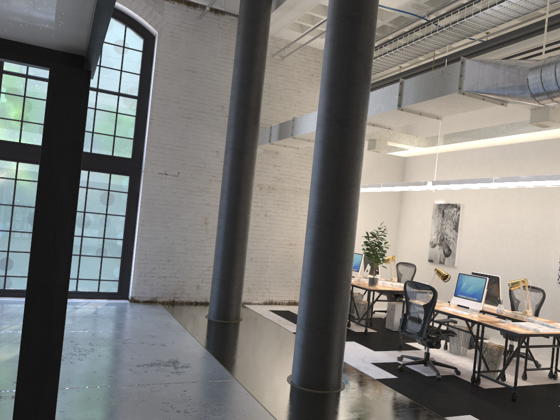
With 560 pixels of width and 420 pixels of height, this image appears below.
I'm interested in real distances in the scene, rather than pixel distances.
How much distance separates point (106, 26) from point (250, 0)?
6.81 metres

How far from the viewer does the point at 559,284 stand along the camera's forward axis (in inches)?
286

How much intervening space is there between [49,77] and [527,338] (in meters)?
6.01

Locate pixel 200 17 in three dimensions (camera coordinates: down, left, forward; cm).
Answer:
(-354, 141, 859)

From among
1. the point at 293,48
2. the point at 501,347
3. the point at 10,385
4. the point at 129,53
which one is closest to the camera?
the point at 10,385

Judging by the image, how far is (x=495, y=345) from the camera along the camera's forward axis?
6.03 metres

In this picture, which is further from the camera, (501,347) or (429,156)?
(429,156)

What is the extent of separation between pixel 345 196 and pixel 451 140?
3.39m

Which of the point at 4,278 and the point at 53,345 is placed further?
the point at 4,278

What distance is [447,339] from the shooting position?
7.18 m

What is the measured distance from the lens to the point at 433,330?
5689 millimetres

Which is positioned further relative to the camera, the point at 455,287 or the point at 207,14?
the point at 207,14

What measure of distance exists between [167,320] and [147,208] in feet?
7.15

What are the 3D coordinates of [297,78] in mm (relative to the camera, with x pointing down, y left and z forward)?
(-2759, -342, 9623)

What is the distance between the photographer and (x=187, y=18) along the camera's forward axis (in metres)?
8.67

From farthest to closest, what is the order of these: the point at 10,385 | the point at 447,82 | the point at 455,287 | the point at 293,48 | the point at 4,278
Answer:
1. the point at 293,48
2. the point at 4,278
3. the point at 455,287
4. the point at 447,82
5. the point at 10,385

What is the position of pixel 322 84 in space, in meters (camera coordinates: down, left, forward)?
(-1.39, -0.44, 5.06)

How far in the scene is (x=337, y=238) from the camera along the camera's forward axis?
4864 millimetres

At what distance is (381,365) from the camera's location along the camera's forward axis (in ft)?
19.7

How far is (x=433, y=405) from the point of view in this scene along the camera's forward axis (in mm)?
4749

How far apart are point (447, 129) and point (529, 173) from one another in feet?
7.19

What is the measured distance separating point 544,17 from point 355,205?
516 centimetres

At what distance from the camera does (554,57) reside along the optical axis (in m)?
3.81
